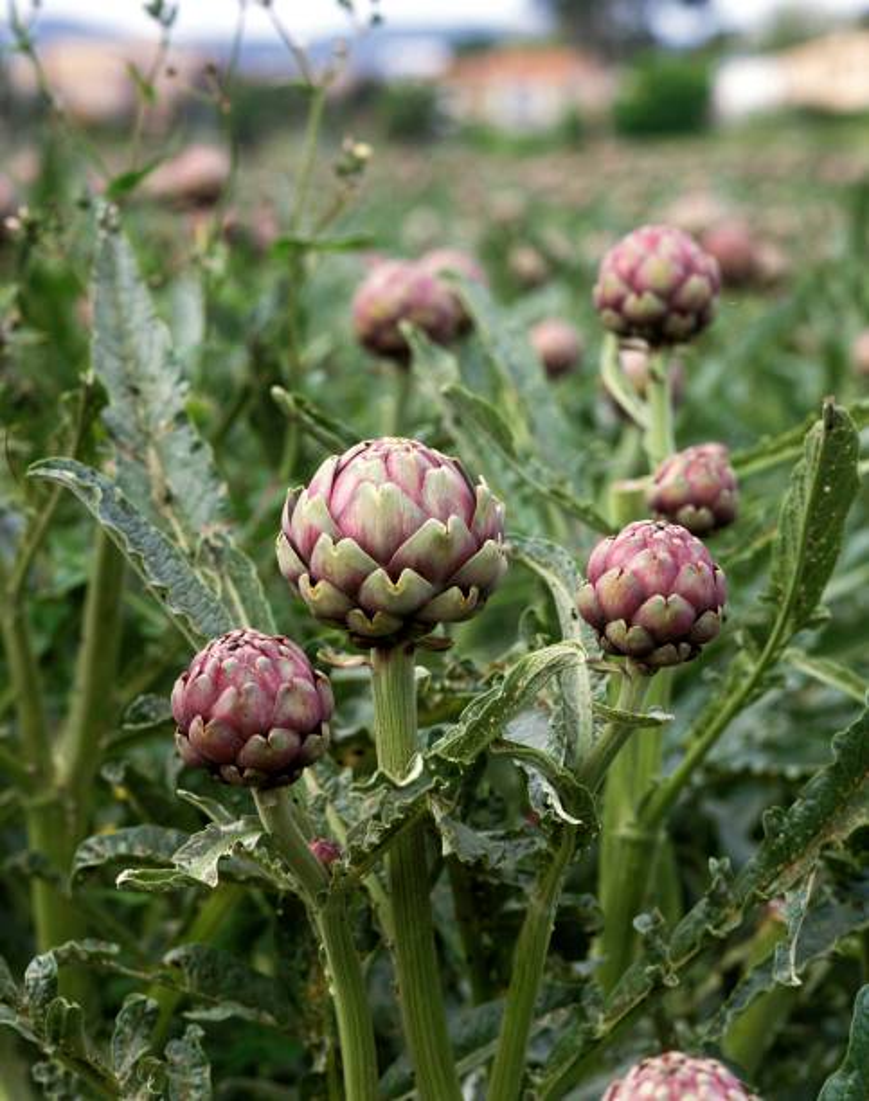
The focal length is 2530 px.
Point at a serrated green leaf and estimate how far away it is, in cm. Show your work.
Location: (148, 402)
Opposite edges: (105, 218), (191, 546)
Apparent span = sqrt((191 - 105)^2 + (546 - 218)^2) = 339 px
Physical span ≈ 17.1 cm
Distance = focal length * physical span / apparent span = 2530 * 17.1 / 339 = 127.6 cm
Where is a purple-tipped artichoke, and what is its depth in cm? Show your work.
Location: (393, 542)
Opposite edges: (277, 542), (502, 538)
Apparent span = sqrt((502 - 277)^2 + (542 - 538)^2) = 225 px
Physical span ≈ 9.0 cm
Distance = focal length * physical span / apparent span = 2530 * 9.0 / 225 = 101.2 cm
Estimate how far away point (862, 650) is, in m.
1.702
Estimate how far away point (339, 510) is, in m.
1.011
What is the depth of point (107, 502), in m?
1.130
